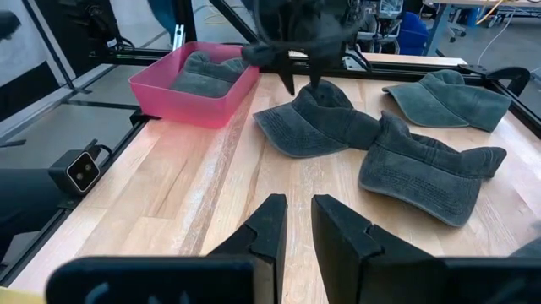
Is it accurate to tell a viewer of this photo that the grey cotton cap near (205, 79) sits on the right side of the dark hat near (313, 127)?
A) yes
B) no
B
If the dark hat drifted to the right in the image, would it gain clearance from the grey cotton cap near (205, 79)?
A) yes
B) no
A
